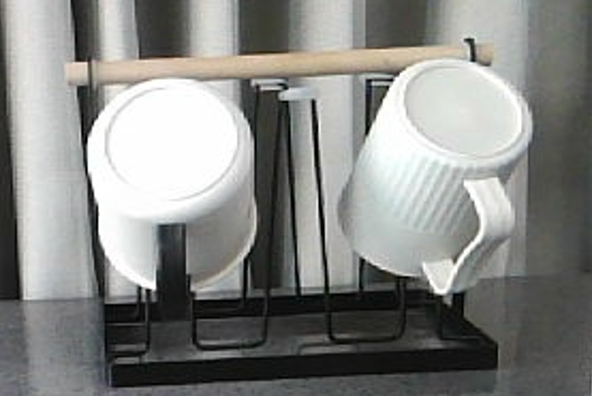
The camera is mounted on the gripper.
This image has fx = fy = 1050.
the cup at column 424, row 210 camera distance - 55.1 cm.
the cup at column 424, row 210_width - 8.5 cm.
